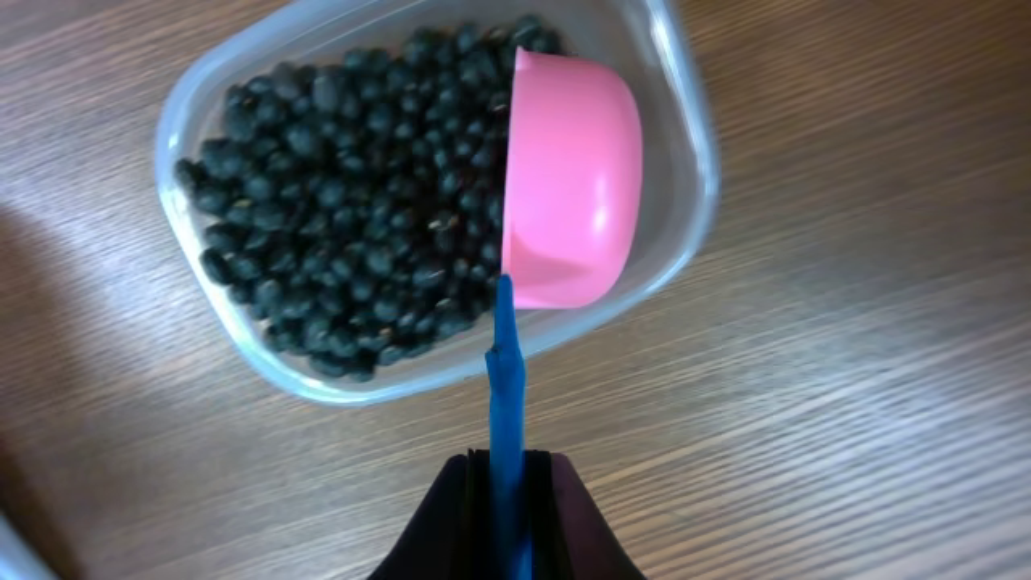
Prompt: What's the end-to-end length of the pink scoop located at [574, 131]? A rough figure will do.
Response: ~6 cm.

